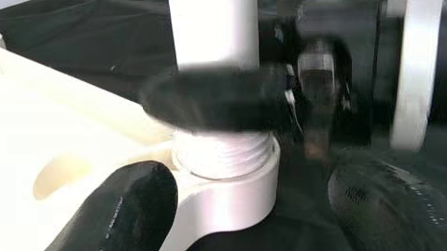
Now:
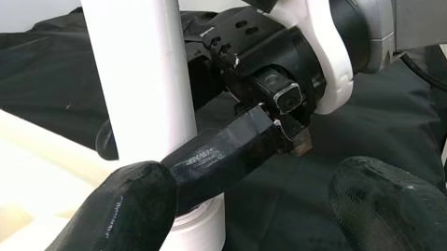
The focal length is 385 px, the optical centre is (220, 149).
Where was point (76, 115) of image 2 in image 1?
[122, 76]
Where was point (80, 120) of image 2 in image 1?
[127, 81]
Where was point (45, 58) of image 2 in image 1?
[87, 22]
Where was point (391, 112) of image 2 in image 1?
hidden
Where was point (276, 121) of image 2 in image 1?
moved
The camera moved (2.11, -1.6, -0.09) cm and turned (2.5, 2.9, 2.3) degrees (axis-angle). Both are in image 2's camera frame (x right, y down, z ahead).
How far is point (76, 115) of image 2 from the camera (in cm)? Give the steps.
Match in image 1: (122, 76)
Lens distortion: small
Corrected for the turn = (122, 76) rotated by (-2.5, -2.9, -2.3) degrees = (99, 97)
Shift in x = 99 - 76 = 23 px
Pixels from centre = 99 - 220 = -121 px
Depth = (focal length * move right - pixels from centre * move ahead) / shift = (385 * 2.11 - (-121) * (-0.09)) / 23 = (812.35 - 10.89) / 23 = 801.46 / 23 = 34.8 cm
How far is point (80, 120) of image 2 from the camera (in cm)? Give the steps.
Match in image 1: (127, 81)
Lens distortion: small
Corrected for the turn = (127, 81) rotated by (-2.5, -2.9, -2.3) degrees = (104, 102)
Shift in x = 104 - 80 = 24 px
Pixels from centre = 104 - 220 = -116 px
Depth = (focal length * move right - pixels from centre * move ahead) / shift = (385 * 2.11 - (-116) * (-0.09)) / 24 = (812.35 - 10.44) / 24 = 801.91 / 24 = 33.4 cm
